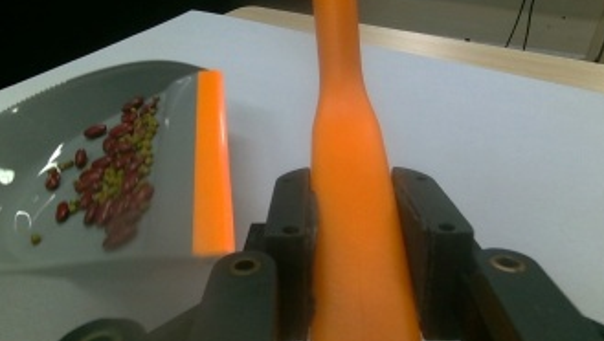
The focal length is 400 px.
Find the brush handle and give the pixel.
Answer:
(353,206)

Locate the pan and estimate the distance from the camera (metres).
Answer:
(37, 206), 0.241 metres

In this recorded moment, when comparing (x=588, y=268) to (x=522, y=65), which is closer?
(x=588, y=268)

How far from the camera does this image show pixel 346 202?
9.7 cm

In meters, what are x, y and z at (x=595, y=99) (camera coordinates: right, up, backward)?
(0.224, 0.054, -0.295)

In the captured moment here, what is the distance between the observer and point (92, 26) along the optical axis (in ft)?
2.38

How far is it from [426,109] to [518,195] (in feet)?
0.35

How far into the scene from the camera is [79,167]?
25.4 cm

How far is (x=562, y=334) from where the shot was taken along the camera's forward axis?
5.1 cm

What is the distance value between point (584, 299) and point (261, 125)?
235 millimetres

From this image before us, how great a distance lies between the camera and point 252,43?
46.0cm

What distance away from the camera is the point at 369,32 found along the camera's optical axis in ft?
1.63

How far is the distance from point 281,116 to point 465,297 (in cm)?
26.6

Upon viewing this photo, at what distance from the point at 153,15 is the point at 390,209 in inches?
34.02

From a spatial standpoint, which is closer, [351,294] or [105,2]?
[351,294]

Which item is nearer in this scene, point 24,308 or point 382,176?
point 382,176

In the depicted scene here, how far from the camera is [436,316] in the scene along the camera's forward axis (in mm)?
78

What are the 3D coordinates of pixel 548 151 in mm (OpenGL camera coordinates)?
(162, 13, -256)

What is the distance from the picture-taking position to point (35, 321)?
0.20 metres
